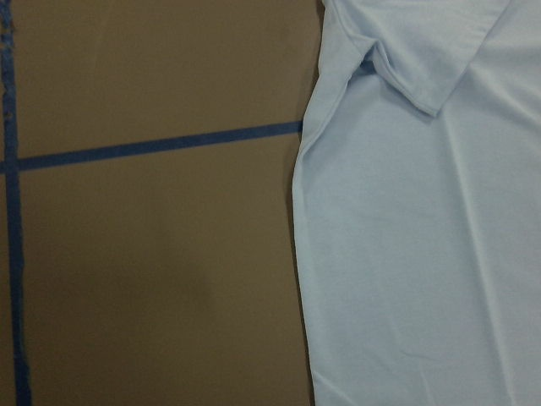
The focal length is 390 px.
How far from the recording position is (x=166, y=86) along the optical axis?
313 mm

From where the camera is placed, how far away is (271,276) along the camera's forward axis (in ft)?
0.944

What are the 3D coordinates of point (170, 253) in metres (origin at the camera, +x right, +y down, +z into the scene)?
(-0.073, 0.035, 0.285)

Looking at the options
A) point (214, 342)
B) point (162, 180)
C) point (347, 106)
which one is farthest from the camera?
point (347, 106)

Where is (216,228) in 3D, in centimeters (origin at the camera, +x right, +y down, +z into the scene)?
(-4.0, 1.7, 29.1)

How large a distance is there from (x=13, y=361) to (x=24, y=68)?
216 millimetres

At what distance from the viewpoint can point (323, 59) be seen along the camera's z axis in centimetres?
32.3

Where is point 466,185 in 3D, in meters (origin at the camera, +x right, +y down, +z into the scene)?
(0.156, -0.016, 0.315)

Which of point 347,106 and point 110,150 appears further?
point 347,106

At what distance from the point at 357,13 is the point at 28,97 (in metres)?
0.276

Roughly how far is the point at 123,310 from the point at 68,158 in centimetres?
12.0

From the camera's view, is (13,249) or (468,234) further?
(468,234)

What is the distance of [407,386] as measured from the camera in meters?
0.280

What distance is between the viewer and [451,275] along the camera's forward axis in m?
0.299

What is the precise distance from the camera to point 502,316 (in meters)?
0.295

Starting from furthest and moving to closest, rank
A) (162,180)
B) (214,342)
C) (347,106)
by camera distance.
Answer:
1. (347,106)
2. (162,180)
3. (214,342)

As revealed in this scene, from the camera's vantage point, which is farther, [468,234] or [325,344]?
[468,234]

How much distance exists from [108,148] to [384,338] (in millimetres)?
248

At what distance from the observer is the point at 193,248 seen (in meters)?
0.287

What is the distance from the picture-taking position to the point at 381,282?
0.293m

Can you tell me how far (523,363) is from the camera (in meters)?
0.289

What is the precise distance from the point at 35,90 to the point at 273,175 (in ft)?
0.640

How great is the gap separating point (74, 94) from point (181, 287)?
0.561ft
